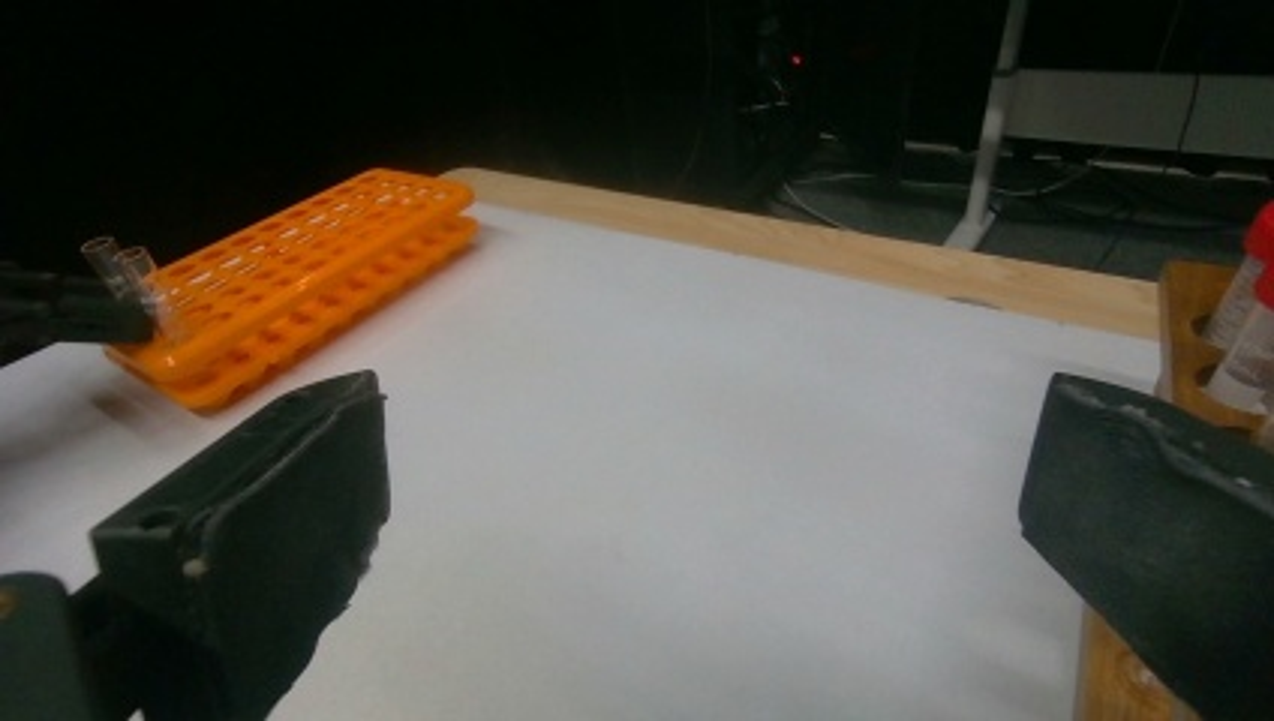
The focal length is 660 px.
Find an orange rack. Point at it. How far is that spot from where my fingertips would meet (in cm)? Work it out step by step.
Where the fingertips would meet: pixel (687, 397), depth ≈ 11.2 cm
Orange rack: pixel (262, 292), depth ≈ 39.9 cm
Forward = object depth - fingertip depth = 39.9 - 11.2 = 28.7 cm
Right of the fingertips ≈ -23.8 cm
Down from the fingertips ≈ -4.7 cm
Total distance = sqrt(forward^2 + right^2 + down^2) = sqrt(28.7^2 + (-23.8)^2 + (-4.7)^2) = 37.6 cm
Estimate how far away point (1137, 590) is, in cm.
7.1
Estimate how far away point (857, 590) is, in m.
0.25
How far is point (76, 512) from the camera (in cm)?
33.2
